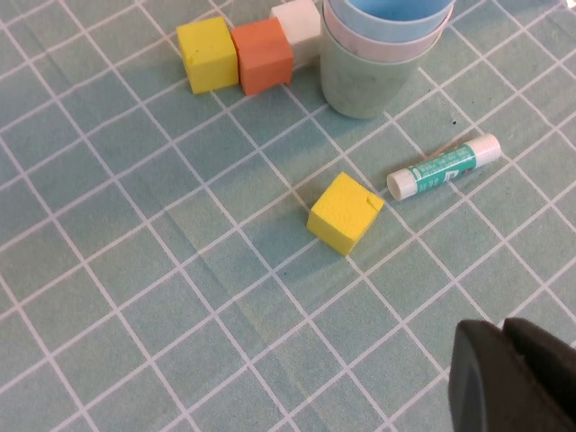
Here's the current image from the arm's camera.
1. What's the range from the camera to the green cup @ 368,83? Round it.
36 cm.
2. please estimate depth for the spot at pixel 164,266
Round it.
37 cm.
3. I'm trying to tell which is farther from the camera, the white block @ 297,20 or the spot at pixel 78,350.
The white block @ 297,20.
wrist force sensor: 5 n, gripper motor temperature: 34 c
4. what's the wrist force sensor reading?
5 n
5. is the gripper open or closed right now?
can't tell from this view
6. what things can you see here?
a few colored blocks, some stacked cups, a white and teal tube, and part of something dark at the corner, all on a grid-patterned surface.
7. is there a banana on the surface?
no, there's no banana in view.
